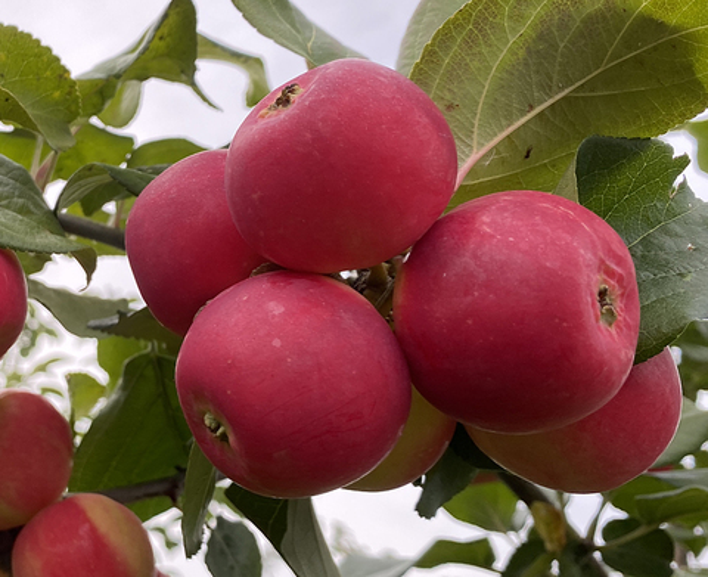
<question>Please compute the straight-line distance between the cluster of red apples @ (453, 312) and the red apple @ (518, 312). Reply in plain English.</question>
<answer>Straight line: 1.6 cm.</answer>
<question>For my lab report, what is the width of the red apple @ (518, 312)? Reply in plain English.</question>
<answer>Maybe 5.7 cm.</answer>
<question>What is the longest dimension of the cluster of red apples @ (453, 312)? Reply in plain English.</question>
<answer>close to 13.9 cm</answer>
